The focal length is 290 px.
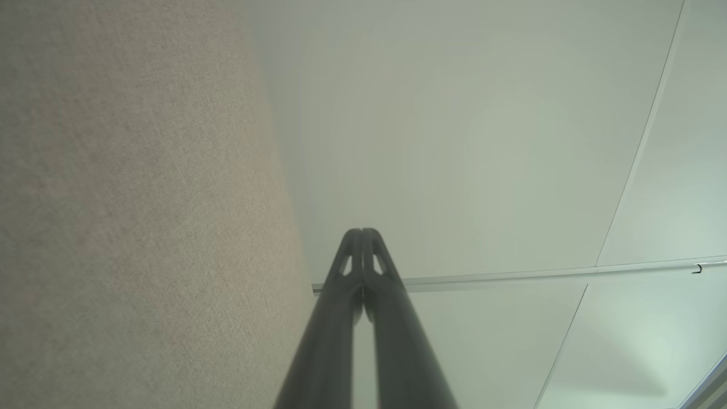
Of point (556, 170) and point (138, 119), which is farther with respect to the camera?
point (556, 170)

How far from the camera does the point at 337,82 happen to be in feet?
2.33

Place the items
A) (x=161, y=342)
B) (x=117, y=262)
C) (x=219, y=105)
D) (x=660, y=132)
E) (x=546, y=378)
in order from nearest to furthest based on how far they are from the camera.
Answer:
(x=117, y=262) < (x=161, y=342) < (x=219, y=105) < (x=660, y=132) < (x=546, y=378)

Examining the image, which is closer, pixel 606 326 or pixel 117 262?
pixel 117 262

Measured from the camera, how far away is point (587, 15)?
0.62m

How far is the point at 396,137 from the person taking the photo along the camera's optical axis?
77.6cm

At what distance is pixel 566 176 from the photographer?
30.75 inches

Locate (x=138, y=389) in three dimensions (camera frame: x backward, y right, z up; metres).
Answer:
(-0.159, -0.131, -0.108)

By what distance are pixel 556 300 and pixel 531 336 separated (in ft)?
0.60

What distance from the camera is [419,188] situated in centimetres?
84.0

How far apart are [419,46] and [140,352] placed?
740mm

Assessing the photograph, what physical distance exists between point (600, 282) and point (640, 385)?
637 mm

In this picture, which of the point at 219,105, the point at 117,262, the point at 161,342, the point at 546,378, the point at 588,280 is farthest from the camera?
the point at 546,378

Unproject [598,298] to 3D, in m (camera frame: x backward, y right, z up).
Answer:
(-0.958, 0.816, -0.326)

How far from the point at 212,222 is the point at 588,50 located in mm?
856

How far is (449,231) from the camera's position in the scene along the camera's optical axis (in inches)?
35.60

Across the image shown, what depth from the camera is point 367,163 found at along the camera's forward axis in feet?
2.64

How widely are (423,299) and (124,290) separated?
0.99m

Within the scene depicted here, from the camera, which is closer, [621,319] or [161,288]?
[161,288]

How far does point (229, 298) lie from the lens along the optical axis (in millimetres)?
256

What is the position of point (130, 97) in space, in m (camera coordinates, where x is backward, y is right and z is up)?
(-0.169, -0.138, 0.063)

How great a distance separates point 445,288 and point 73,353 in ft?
3.28

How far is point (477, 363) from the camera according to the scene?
1154mm
